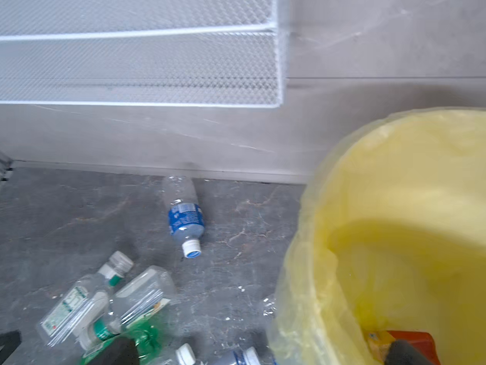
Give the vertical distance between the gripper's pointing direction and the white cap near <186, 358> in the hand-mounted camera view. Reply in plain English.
Looks like 301 millimetres down.
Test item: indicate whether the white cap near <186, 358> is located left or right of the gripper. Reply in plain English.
Looks like left.
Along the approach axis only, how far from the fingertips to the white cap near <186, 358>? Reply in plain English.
201 millimetres more.
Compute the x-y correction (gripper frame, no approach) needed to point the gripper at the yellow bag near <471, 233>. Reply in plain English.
Move 268 millimetres right and 91 millimetres down.
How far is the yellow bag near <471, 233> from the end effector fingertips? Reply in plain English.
353 millimetres in a straight line.
